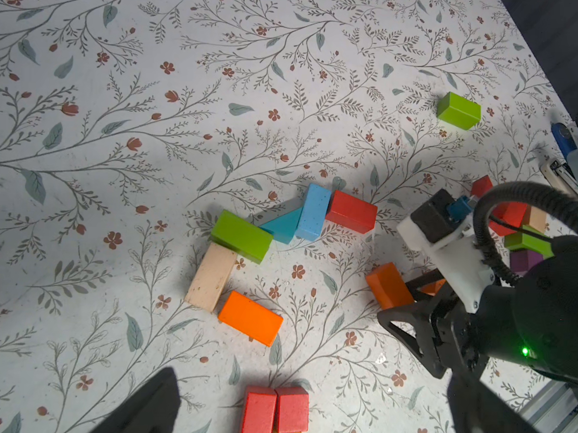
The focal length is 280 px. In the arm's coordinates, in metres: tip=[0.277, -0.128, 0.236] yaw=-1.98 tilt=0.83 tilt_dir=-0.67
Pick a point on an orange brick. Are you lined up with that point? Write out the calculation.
Orange brick: pixel (249, 317)
Where the gripper would land if lowered straight down: (259, 343)
Offset right in the picture ≈ -0.011 m
Offset up in the picture ≈ 0.023 m
Picture right, in the arm's axes = (cos(yaw), sin(yaw)) = (cos(-1.98), sin(-1.98)) = (-0.398, -0.917)
Picture up, in the arm's axes = (-sin(yaw), cos(yaw)) = (0.917, -0.398)
Move = offset right * picture right + offset up * picture up = -0.011 * (-0.398, -0.917) + 0.023 * (0.917, -0.398) = (0.025, 0.001) m
Goal = tip + move = (0.277, -0.128) + (0.025, 0.001) = (0.302, -0.127) m
Distance to move = sqrt(0.025^2 + 0.001^2) = 0.025 m
Lined up (within 0.02 m)? 0.025 >= 0.02, so no
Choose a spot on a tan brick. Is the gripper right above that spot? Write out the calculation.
Tan brick: pixel (210, 283)
Where the gripper would land if lowered straight down: (259, 343)
Offset right in the picture ≈ -0.051 m
Offset up in the picture ≈ 0.052 m
Picture right, in the arm's axes = (cos(yaw), sin(yaw)) = (cos(-1.98), sin(-1.98)) = (-0.398, -0.917)
Picture up, in the arm's axes = (-sin(yaw), cos(yaw)) = (0.917, -0.398)
Move = offset right * picture right + offset up * picture up = -0.051 * (-0.398, -0.917) + 0.052 * (0.917, -0.398) = (0.068, 0.026) m
Goal = tip + move = (0.277, -0.128) + (0.068, 0.026) = (0.345, -0.102) m
Distance to move = sqrt(0.068^2 + 0.026^2) = 0.073 m
Lined up (within 0.02 m)? 0.073 >= 0.02, so no
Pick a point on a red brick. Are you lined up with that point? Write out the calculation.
Red brick: pixel (350, 212)
Where the gripper would land if lowered straight down: (259, 343)
Offset right in the picture ≈ 0.101 m
Offset up in the picture ≈ 0.135 m
Picture right, in the arm's axes = (cos(yaw), sin(yaw)) = (cos(-1.98), sin(-1.98)) = (-0.398, -0.917)
Picture up, in the arm's axes = (-sin(yaw), cos(yaw)) = (0.917, -0.398)
Move = offset right * picture right + offset up * picture up = 0.101 * (-0.398, -0.917) + 0.135 * (0.917, -0.398) = (0.084, -0.146) m
Goal = tip + move = (0.277, -0.128) + (0.084, -0.146) = (0.361, -0.274) m
Distance to move = sqrt(0.084^2 + (-0.146)^2) = 0.168 m
Lined up (within 0.02 m)? 0.168 >= 0.02, so no
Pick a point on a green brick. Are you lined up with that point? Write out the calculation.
Green brick: pixel (242, 236)
Where the gripper would land if lowered straight down: (259, 343)
Offset right in the picture ≈ -0.024 m
Offset up in the picture ≈ 0.099 m
Picture right, in the arm's axes = (cos(yaw), sin(yaw)) = (cos(-1.98), sin(-1.98)) = (-0.398, -0.917)
Picture up, in the arm's axes = (-sin(yaw), cos(yaw)) = (0.917, -0.398)
Move = offset right * picture right + offset up * picture up = -0.024 * (-0.398, -0.917) + 0.099 * (0.917, -0.398) = (0.100, -0.017) m
Goal = tip + move = (0.277, -0.128) + (0.100, -0.017) = (0.377, -0.145) m
Distance to move = sqrt(0.100^2 + (-0.017)^2) = 0.101 m
Lined up (within 0.02 m)? 0.101 >= 0.02, so no
